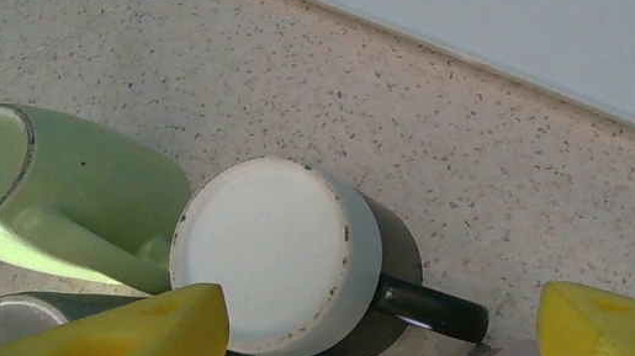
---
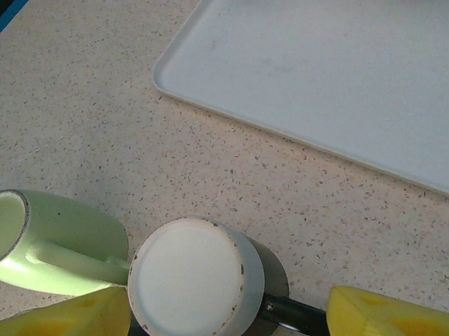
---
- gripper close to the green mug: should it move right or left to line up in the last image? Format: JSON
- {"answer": "left"}
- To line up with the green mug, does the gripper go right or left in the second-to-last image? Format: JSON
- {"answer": "left"}
